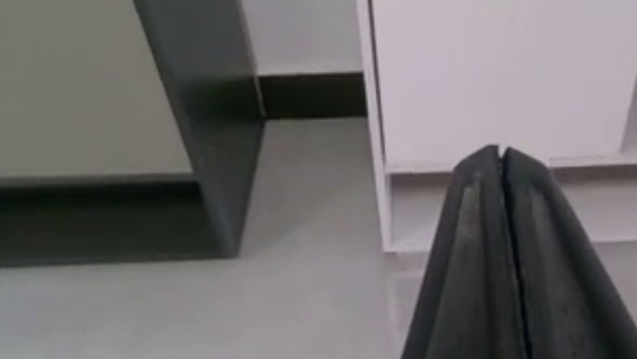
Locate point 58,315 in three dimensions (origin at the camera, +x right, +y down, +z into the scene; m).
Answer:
(-0.281, 0.151, 0.832)

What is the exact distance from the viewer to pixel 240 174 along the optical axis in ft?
2.858

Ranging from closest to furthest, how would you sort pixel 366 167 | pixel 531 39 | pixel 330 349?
1. pixel 531 39
2. pixel 330 349
3. pixel 366 167

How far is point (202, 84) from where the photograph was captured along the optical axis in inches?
29.29

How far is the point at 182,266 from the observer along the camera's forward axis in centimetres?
85.8

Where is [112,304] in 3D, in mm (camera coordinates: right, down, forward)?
(-225, 140, 833)

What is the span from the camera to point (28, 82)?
68.4 centimetres

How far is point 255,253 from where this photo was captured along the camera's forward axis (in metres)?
0.858

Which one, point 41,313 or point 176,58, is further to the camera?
point 41,313

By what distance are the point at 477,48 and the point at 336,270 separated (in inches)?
12.79

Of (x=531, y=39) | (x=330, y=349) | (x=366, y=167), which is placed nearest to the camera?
(x=531, y=39)

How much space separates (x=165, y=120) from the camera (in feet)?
2.296

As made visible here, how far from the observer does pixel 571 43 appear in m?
0.604

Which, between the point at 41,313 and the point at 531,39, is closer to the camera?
the point at 531,39

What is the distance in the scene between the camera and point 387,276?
805 mm

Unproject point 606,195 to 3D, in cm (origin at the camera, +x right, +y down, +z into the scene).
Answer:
(34.2, 1.9, 80.5)

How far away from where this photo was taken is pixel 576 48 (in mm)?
606

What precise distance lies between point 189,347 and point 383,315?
20.8 cm

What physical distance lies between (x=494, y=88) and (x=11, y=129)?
0.457 m

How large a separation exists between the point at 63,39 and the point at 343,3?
0.373 metres

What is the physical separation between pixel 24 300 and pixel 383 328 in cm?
40.6

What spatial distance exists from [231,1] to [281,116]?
0.648ft
